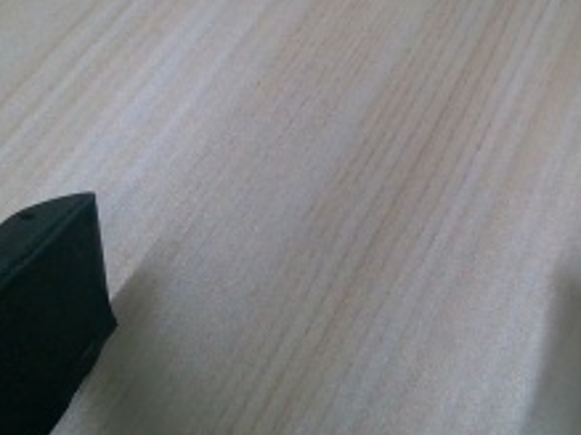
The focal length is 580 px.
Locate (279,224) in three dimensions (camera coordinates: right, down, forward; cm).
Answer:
(-0.2, 0.1, 10.8)

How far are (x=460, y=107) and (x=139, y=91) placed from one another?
0.220ft

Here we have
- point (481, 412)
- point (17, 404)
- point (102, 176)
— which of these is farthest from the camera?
point (102, 176)

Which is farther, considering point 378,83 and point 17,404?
point 378,83

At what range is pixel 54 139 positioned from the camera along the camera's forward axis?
11.7cm

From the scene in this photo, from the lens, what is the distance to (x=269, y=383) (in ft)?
0.314

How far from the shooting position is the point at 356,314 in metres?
0.100

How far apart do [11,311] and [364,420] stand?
0.055 meters

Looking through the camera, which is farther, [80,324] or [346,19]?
[346,19]

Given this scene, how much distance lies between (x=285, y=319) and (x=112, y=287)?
0.031 meters

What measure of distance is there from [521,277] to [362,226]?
1.17 inches

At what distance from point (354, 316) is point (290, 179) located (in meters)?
0.029

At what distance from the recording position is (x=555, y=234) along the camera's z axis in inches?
4.13

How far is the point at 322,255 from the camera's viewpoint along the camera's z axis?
4.12 inches

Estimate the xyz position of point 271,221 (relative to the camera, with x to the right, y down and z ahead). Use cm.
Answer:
(-0.3, 0.1, 10.8)

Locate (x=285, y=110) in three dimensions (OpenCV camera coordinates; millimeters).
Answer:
(-1, -22, 118)

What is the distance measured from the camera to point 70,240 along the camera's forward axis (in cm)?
7.9

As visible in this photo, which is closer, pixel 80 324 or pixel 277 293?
pixel 80 324

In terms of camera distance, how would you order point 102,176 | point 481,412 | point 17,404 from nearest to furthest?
1. point 17,404
2. point 481,412
3. point 102,176

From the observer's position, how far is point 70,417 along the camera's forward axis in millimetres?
94

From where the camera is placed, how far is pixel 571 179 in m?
0.110

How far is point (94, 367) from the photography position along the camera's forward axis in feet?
0.320

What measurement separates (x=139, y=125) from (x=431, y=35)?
0.066 metres
